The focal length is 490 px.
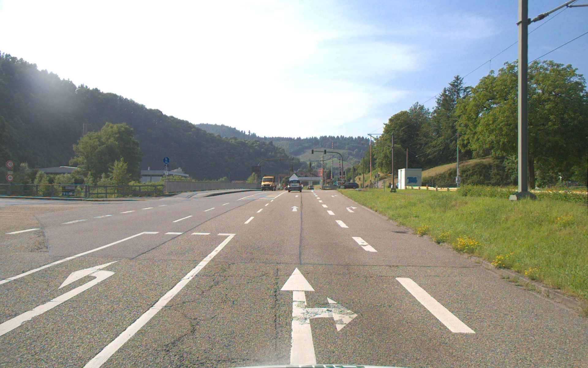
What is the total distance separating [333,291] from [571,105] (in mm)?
43452

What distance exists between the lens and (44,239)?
11230 millimetres

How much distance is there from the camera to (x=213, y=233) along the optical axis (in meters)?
13.1

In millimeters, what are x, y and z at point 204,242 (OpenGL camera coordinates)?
(-2148, -1330, -11258)

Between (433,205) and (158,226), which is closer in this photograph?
(158,226)

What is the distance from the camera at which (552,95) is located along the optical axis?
4298 centimetres

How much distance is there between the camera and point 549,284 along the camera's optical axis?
732 centimetres

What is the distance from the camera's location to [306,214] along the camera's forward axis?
821 inches

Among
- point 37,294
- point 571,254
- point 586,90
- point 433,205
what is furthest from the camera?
point 586,90

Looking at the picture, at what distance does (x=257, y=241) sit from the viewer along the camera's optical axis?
11849 mm

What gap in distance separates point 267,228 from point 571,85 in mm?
39507

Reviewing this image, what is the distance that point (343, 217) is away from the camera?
65.7 ft

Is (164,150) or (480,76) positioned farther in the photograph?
(480,76)

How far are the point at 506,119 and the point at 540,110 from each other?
2.82 meters

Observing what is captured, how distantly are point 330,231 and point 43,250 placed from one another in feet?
25.3

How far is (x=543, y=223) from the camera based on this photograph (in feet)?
37.1

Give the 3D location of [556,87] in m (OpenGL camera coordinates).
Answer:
(21.97, 7.57, -42.18)

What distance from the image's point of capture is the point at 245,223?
16.3 m

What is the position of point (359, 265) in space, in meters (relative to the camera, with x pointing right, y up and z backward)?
(1.08, -1.44, -8.89)

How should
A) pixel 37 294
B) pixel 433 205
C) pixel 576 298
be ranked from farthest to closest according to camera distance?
pixel 433 205 > pixel 576 298 > pixel 37 294

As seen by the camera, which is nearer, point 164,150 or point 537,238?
point 537,238

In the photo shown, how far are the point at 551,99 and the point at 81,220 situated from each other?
138 ft

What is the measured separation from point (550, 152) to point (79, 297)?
154ft
